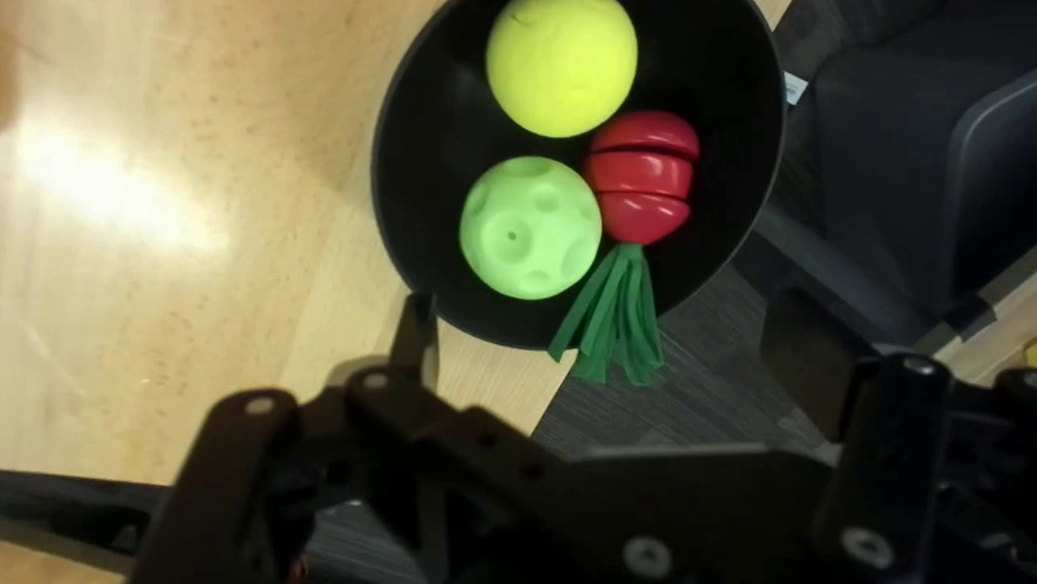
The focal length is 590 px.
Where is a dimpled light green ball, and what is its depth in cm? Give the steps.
Position in the image: (531, 229)
Edges: (509, 296), (551, 159)
Apparent size = √((551 - 509)² + (296 - 159)²) = 143 px
Real size ≈ 6.1 cm
Depth = focal length · real size / apparent size = 590 · 6.1 / 143 = 25.2 cm
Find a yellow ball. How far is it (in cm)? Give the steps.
Position in the image: (563, 68)
Edges: (485, 69), (636, 69)
Apparent size = 636 - 485 = 151 px
Real size ≈ 5.8 cm
Depth = focal length · real size / apparent size = 590 · 5.8 / 151 = 22.7 cm
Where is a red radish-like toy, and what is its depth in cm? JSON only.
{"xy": [640, 175], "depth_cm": 25.8}
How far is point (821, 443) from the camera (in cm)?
198.7
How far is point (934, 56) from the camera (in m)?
1.094
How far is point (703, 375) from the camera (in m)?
1.685
